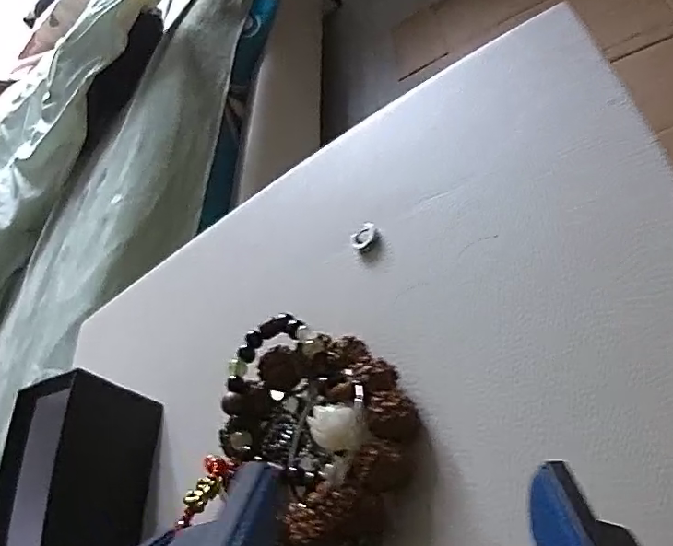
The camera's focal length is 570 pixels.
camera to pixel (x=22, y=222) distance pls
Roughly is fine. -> 74 cm
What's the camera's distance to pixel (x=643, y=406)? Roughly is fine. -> 14 cm
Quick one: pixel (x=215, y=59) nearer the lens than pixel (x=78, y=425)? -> nope
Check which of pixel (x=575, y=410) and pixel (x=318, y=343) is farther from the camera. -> pixel (x=318, y=343)
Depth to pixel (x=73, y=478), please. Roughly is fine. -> 25 cm
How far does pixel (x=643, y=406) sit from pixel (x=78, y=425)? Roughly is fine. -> 26 cm
